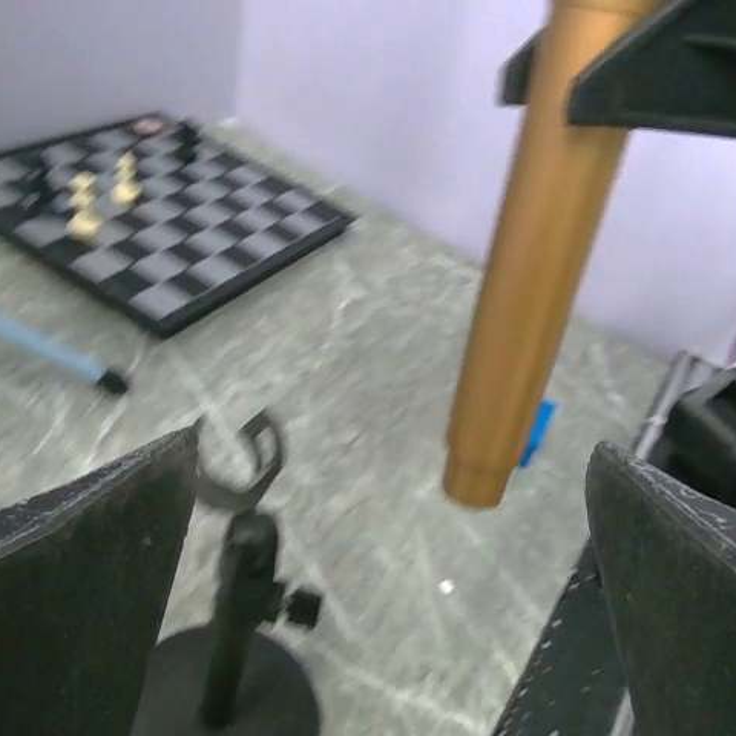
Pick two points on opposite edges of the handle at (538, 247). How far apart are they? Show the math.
Actual size ~ 3.1 cm
Edges: (493, 237), (587, 259)
Apparent size = sqrt((587 - 493)**2 + (259 - 237)**2) = 97 px
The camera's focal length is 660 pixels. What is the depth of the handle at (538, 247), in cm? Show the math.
Distance = focal length * actual size / apparent size = 660 * 3.1 / 97 = 21.1 cm
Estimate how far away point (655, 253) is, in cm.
75.6
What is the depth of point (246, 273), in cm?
65.1
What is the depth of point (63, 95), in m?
0.727
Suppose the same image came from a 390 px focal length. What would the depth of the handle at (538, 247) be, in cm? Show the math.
Distance = focal length * actual size / apparent size = 390 * 3.1 / 97 = 12.5 cm
